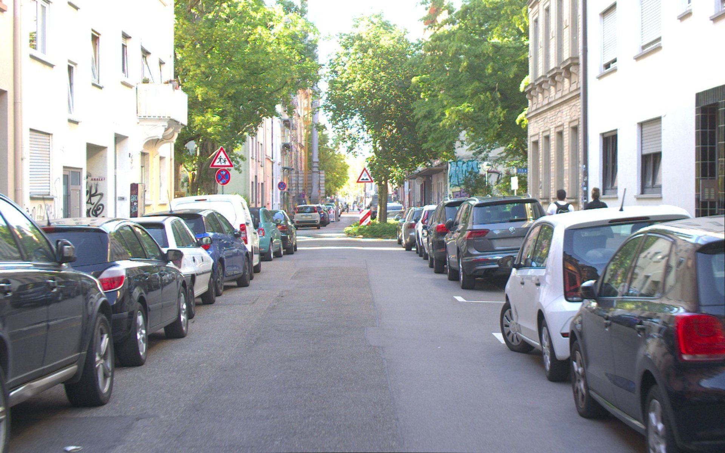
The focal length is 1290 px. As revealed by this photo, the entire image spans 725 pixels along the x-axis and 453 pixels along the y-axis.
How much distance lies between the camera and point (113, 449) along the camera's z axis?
8304 millimetres

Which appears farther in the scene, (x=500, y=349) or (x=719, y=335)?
(x=500, y=349)

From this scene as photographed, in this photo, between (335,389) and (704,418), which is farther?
(335,389)

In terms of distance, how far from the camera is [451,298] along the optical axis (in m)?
20.6

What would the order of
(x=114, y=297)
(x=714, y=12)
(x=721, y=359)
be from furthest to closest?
(x=714, y=12) > (x=114, y=297) > (x=721, y=359)

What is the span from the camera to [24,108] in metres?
23.8

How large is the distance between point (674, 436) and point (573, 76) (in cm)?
2821

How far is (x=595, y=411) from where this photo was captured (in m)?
9.22

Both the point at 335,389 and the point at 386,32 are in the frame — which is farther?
the point at 386,32

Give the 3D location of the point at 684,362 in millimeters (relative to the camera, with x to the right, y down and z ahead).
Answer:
(1695, 730, 6752)

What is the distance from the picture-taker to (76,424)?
9.10 m

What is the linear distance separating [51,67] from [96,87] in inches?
172

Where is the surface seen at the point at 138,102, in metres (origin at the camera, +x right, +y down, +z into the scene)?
(-6.16, -3.31, 36.05)

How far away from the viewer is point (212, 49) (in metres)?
50.0

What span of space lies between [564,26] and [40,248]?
2976cm

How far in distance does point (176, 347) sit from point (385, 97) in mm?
44685

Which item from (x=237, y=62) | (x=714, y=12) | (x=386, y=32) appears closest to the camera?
(x=714, y=12)

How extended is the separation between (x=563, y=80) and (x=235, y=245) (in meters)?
16.2

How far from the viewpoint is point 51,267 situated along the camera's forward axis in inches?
336

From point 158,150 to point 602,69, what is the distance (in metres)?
15.3

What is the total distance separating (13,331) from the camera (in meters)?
7.35

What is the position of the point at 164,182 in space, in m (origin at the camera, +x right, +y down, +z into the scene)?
(-6.17, -1.22, 40.77)

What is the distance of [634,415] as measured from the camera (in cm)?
793
